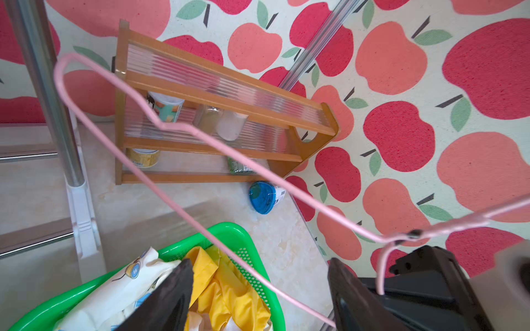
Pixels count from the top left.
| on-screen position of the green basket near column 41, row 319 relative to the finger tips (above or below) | below |
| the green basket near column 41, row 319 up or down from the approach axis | down |
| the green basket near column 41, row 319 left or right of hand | left |
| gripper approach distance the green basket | 6.2 cm |
